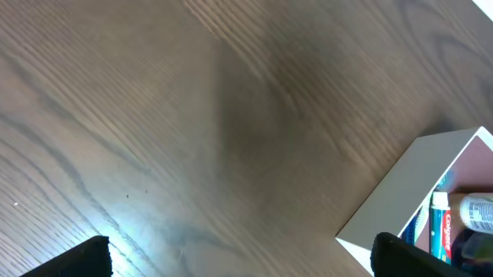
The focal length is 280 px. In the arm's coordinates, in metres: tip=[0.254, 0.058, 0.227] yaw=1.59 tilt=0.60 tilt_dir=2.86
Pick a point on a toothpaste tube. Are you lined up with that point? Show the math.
Toothpaste tube: pixel (440, 209)
Where the gripper would land if lowered vertically: (194, 202)
Error right in the image ~ 0.326 m
Error up in the image ~ -0.009 m
Image right, in the arm's axes = (cos(yaw), sin(yaw)) = (cos(1.59), sin(1.59)) = (-0.019, 1.000)
Image up, in the arm's axes = (-sin(yaw), cos(yaw)) = (-1.000, -0.019)
Move = error right * image right + error up * image up = 0.326 * (-0.019, 1.000) + (-0.009) * (-1.000, -0.019) = (0.003, 0.326) m
Target = tip + move = (0.254, 0.058) + (0.003, 0.326) = (0.257, 0.384) m
Length of the move = sqrt(0.003**2 + 0.326**2) = 0.326 m
Lined up (within 0.02 m)? 0.326 >= 0.02, so no
